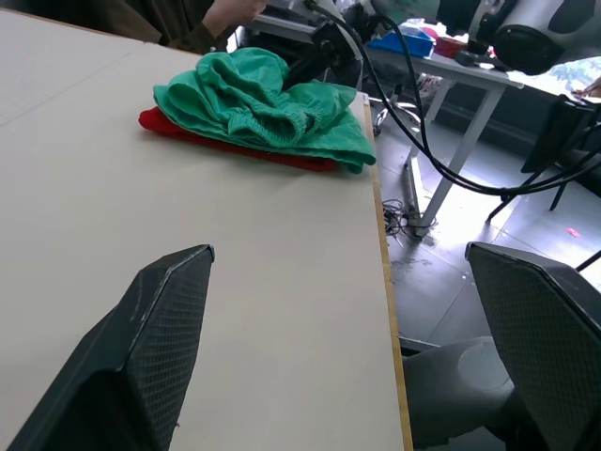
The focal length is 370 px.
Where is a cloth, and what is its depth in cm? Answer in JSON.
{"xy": [232, 101], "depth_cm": 39.3}
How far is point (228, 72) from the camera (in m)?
0.398
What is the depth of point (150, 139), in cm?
37.8
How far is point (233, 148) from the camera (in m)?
0.395
